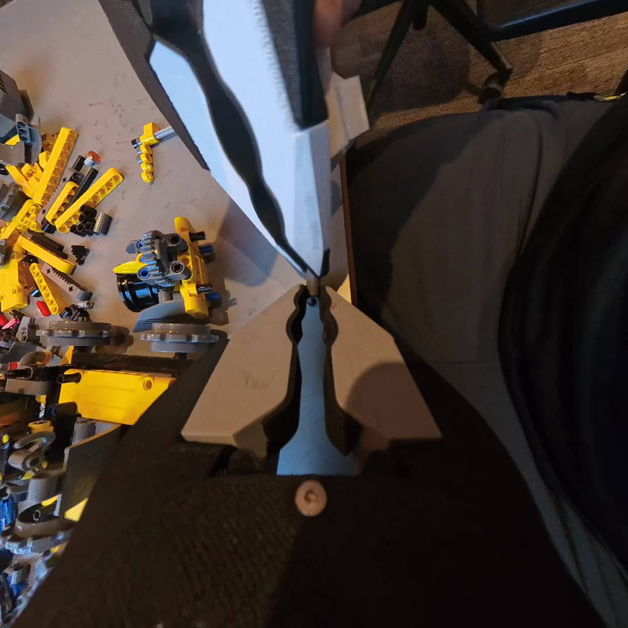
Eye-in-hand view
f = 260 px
<question>Please report the distance between the lens and the beige table @ (102, 85). In cm, please.</question>
<answer>23.7 cm</answer>
<question>How far is the spot at pixel (457, 183) from where the picture was taken in cm?</question>
<answer>22.2 cm</answer>
<question>Do you think the larger yellow model @ (112, 394) or the spot at pixel (38, 45) is closer to the camera?</question>
<answer>the larger yellow model @ (112, 394)</answer>
<question>How far is the beige table @ (102, 85) from the larger yellow model @ (112, 394) in cm?</question>
<answer>28.0 cm</answer>
